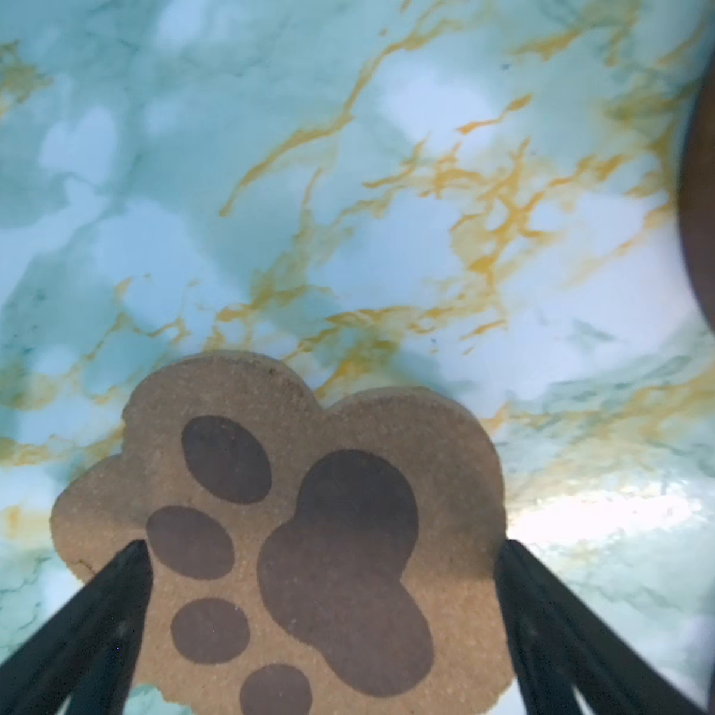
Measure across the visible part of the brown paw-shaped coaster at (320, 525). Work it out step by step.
Physical size ≈ 12.5 cm
Edge pixels: (53, 534), (504, 534)
Size in pixels = 504 - 53 = 451 px
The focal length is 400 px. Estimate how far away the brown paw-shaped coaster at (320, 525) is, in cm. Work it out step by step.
Depth = focal length · physical size / size in pixels = 400 · 12.5 / 451 = 11.1 cm
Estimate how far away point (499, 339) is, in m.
0.093
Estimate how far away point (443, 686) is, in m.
0.106
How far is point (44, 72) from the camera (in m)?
0.093
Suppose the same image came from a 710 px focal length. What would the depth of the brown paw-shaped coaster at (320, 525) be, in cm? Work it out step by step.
Depth = focal length · physical size / size in pixels = 710 · 12.5 / 451 = 19.7 cm
